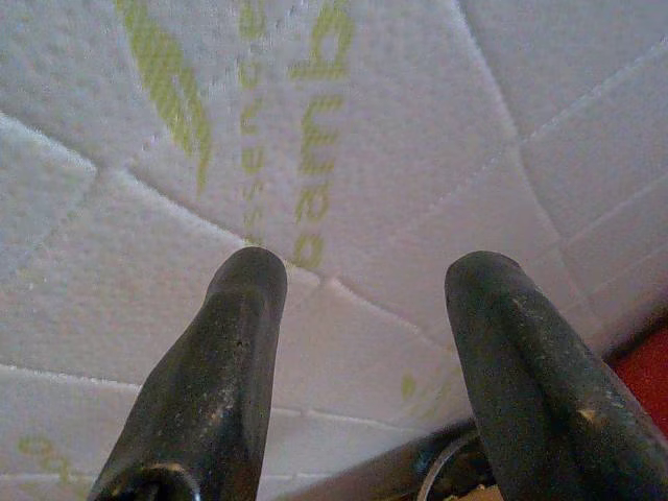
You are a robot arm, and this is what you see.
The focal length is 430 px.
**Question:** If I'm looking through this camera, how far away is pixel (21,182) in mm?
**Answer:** 122 millimetres

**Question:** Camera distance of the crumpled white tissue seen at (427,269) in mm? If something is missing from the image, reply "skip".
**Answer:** skip

